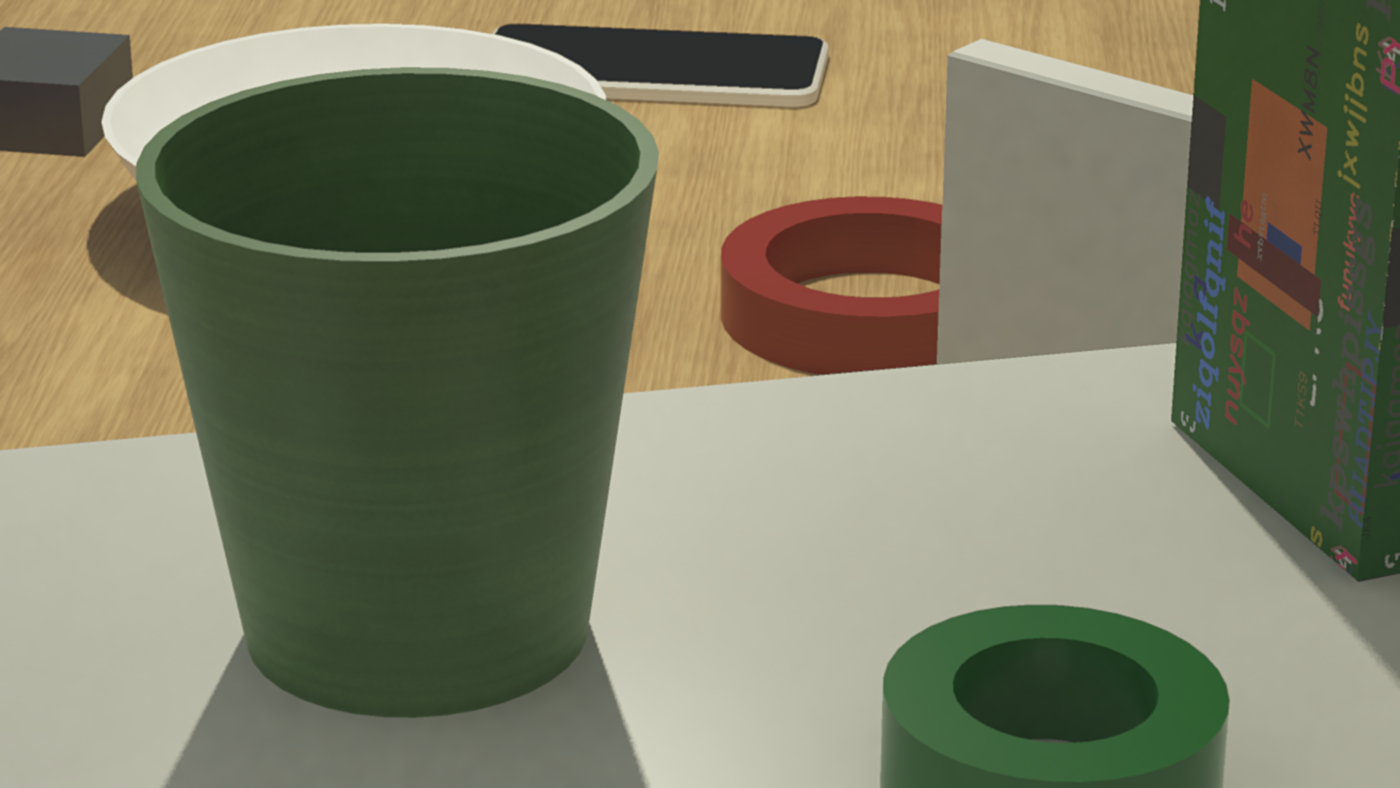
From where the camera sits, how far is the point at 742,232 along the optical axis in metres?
1.217

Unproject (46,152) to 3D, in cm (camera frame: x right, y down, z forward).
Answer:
(-26.2, -9.7, 135.0)

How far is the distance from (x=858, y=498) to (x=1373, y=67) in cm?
12.7

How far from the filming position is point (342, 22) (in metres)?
1.493

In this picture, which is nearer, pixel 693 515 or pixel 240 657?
pixel 240 657

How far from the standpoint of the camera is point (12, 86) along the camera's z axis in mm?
1340

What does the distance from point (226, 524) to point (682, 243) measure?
0.726 metres

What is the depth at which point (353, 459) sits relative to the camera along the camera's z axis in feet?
1.718

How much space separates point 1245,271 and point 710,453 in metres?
0.106

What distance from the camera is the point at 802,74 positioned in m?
1.410

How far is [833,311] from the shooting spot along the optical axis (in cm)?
115.5

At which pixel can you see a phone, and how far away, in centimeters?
(688,63), 142.2 centimeters

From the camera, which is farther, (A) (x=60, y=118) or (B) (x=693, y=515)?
(A) (x=60, y=118)

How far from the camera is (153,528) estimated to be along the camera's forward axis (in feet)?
2.007

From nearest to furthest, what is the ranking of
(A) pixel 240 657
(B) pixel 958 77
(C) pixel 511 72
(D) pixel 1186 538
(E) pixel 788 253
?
1. (A) pixel 240 657
2. (D) pixel 1186 538
3. (B) pixel 958 77
4. (E) pixel 788 253
5. (C) pixel 511 72

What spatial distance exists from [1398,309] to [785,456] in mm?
125

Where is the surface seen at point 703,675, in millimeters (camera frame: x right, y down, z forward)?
(1, 47, 565)

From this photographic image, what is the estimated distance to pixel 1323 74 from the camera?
0.576m
